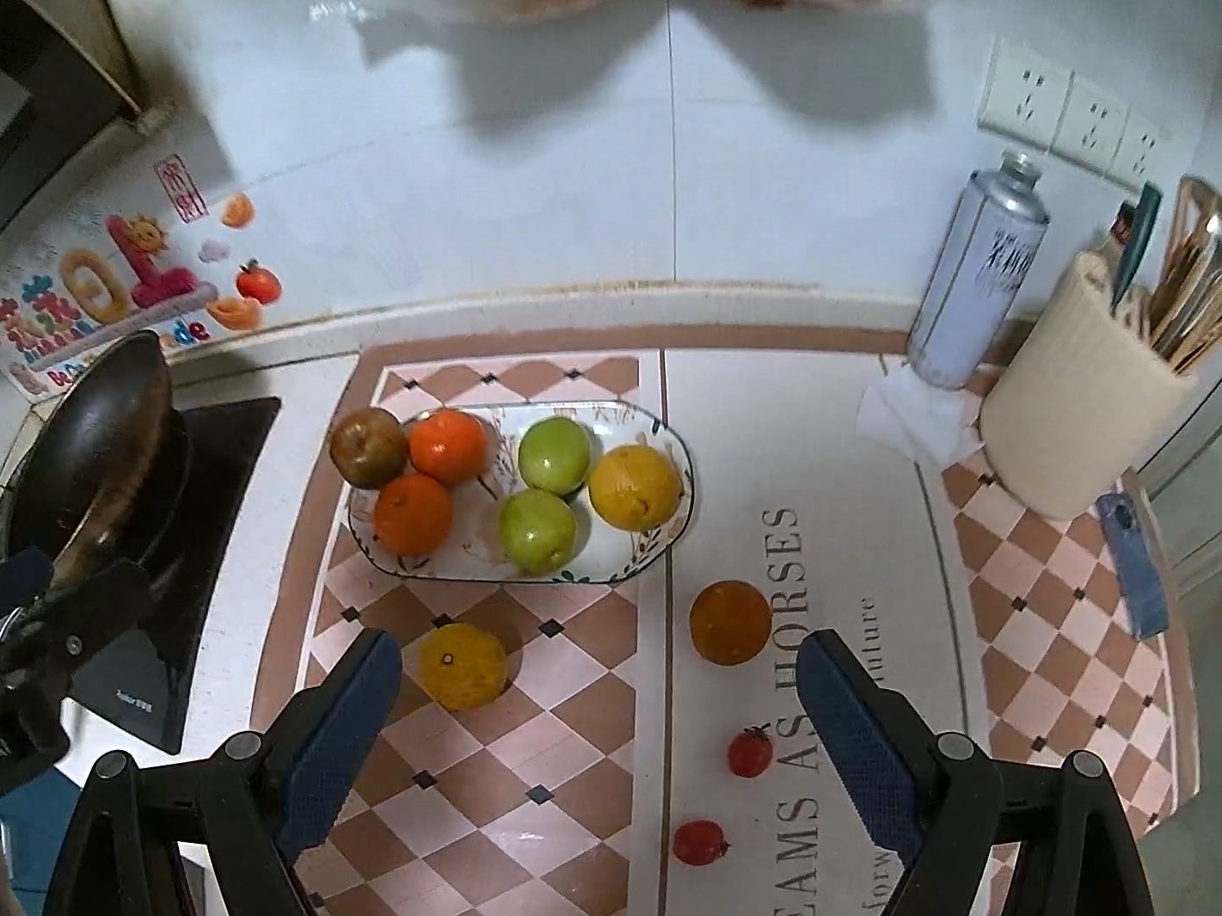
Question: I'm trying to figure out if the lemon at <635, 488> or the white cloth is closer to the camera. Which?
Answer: the lemon

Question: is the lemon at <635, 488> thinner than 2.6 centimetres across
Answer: no

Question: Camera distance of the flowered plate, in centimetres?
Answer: 38.2 centimetres

